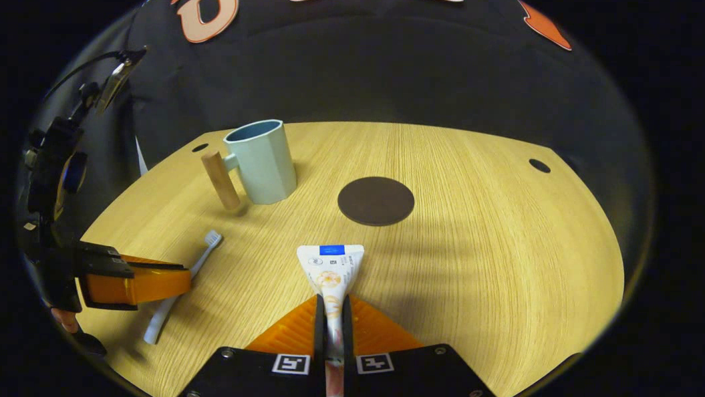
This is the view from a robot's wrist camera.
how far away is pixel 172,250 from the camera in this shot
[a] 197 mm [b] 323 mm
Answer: a
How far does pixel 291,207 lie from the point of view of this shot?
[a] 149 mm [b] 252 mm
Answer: b
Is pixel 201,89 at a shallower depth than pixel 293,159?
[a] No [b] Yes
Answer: a
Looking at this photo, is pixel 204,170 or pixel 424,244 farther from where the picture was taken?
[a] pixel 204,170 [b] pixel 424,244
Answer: a
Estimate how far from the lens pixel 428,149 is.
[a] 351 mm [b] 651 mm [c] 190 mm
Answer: a
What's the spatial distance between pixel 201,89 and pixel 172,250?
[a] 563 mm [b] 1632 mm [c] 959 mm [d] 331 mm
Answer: a
